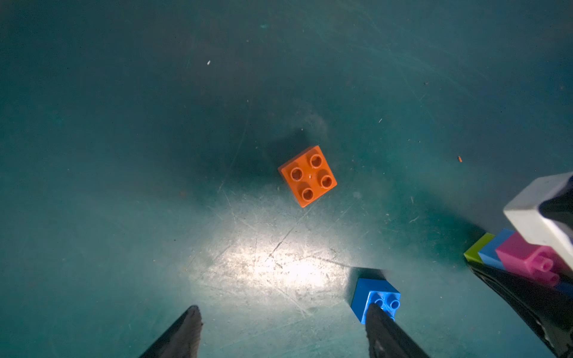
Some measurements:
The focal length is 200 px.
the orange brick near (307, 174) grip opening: 3.1cm
